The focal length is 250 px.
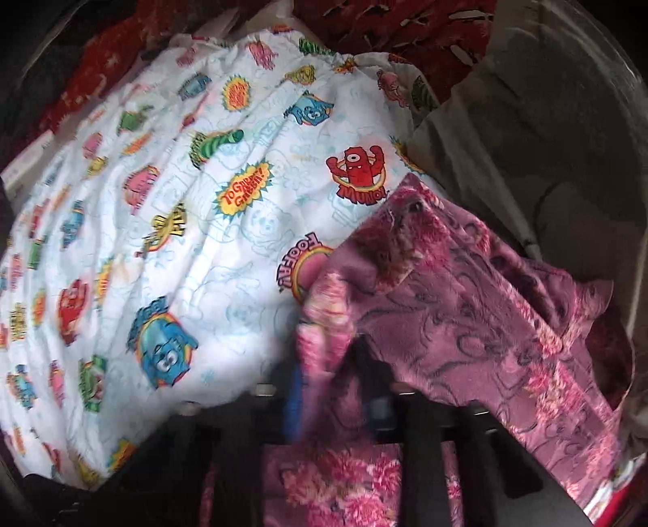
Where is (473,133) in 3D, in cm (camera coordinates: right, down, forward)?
(10.5, -10.3, 13.3)

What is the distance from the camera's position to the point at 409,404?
0.238 ft

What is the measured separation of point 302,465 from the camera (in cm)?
9.5

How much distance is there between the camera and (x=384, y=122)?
0.171 meters

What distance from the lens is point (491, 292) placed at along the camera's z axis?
117 mm

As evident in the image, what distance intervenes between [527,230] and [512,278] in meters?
0.044

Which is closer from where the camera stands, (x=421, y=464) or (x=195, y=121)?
(x=421, y=464)

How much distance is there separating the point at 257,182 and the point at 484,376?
17.7 centimetres

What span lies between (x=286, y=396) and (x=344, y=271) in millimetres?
60

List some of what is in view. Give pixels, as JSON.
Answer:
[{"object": "dull beige cloth", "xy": [546, 142]}, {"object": "dark red patterned fabric", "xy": [406, 32]}]

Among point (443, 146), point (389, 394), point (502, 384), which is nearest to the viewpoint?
point (389, 394)

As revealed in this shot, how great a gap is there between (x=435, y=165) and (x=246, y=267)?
149 millimetres

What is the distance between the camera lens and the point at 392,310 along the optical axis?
0.392 ft

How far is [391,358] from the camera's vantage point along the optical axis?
11.3cm

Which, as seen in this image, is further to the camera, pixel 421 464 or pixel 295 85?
pixel 295 85

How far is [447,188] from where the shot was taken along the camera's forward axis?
158 mm

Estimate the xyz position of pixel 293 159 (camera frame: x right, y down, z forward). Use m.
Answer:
(-0.023, -0.079, 0.153)

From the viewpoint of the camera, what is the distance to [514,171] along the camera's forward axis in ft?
0.402
